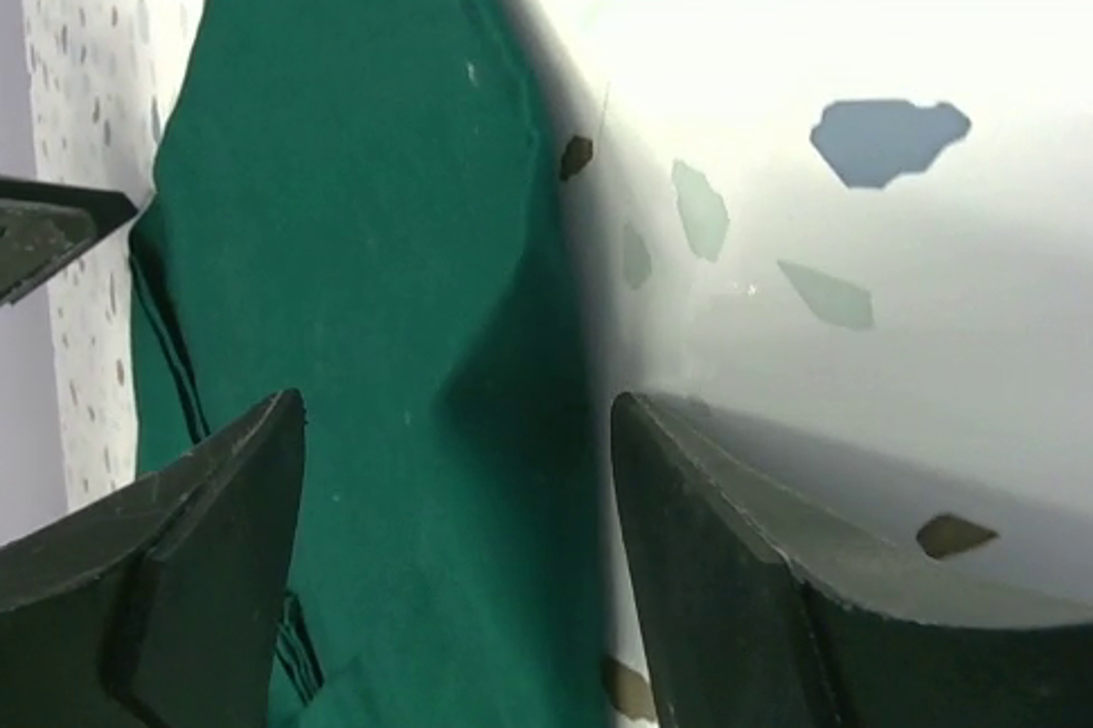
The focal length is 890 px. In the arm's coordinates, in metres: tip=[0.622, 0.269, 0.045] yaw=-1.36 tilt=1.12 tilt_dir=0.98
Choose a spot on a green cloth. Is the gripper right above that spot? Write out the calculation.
Green cloth: at (350, 240)
Going straight down, the gripper lands at: (558, 391)
Gap right in the picture ≈ -0.081 m
Gap up in the picture ≈ 0.020 m
Picture right, in the arm's axes = (cos(yaw), sin(yaw)) = (cos(-1.36), sin(-1.36)) = (0.209, -0.978)
Picture up, in the arm's axes = (-sin(yaw), cos(yaw)) = (0.978, 0.209)
Move = gap right * picture right + gap up * picture up = -0.081 * (0.209, -0.978) + 0.020 * (0.978, 0.209) = (0.003, 0.083) m
Goal = tip + move = (0.622, 0.269) + (0.003, 0.083) = (0.625, 0.352) m
Distance to move = sqrt(0.003^2 + 0.083^2) = 0.083 m
Lined up (within 0.02 m)? 0.083 >= 0.02, so no
